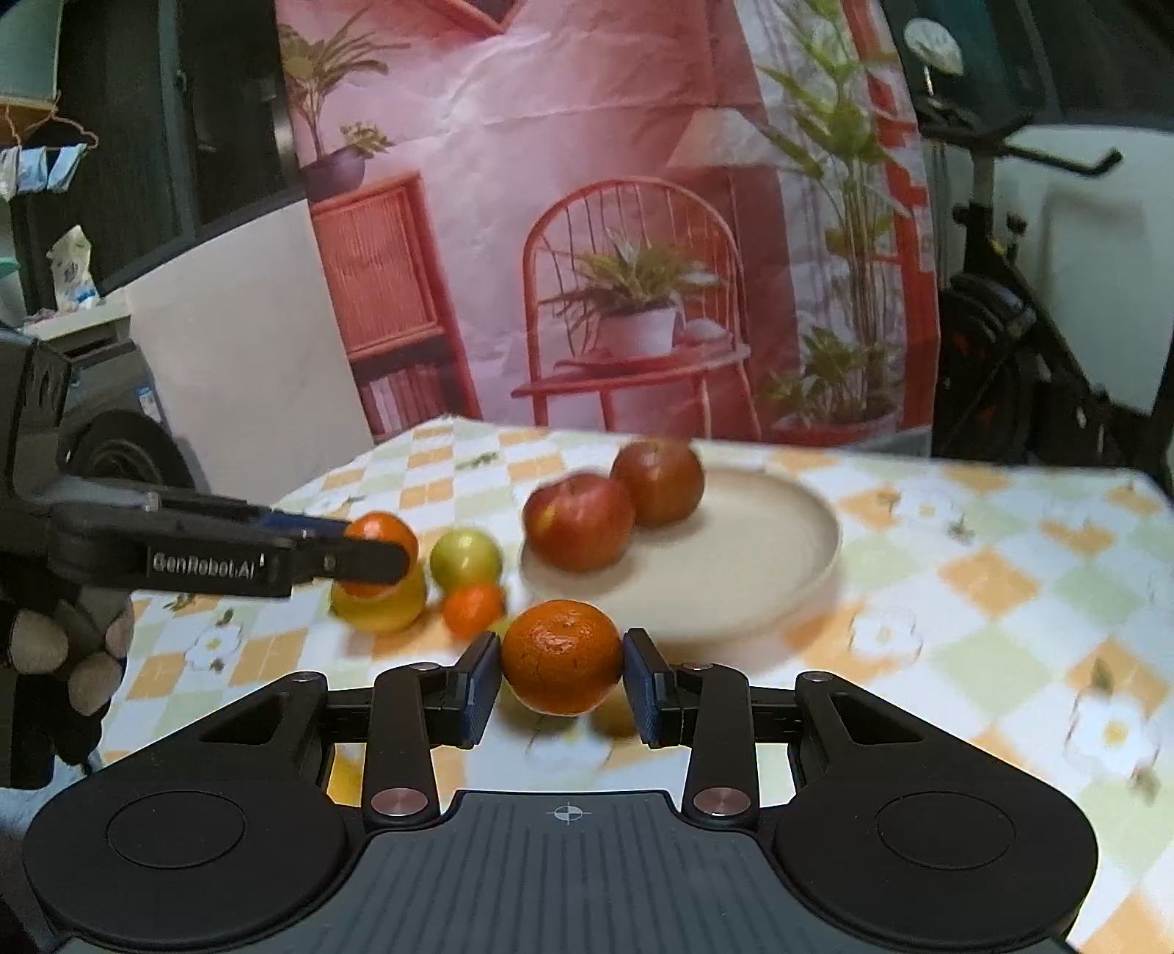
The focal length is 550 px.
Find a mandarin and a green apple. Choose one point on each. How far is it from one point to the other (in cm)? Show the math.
Mandarin: pixel (560, 654), depth ~ 12.9 cm
Green apple: pixel (464, 557), depth ~ 32.3 cm
Gap in the image plane ~ 5.8 cm
Depth gap = 32.3 - 12.9 = 19.4 cm
Straight-line distance = sqrt(gap in the image plane**2 + depth gap**2) = sqrt(5.8**2 + 19.4**2) = 20.2 cm
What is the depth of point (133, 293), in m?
1.009
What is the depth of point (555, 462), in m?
0.531
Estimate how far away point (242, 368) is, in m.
1.150
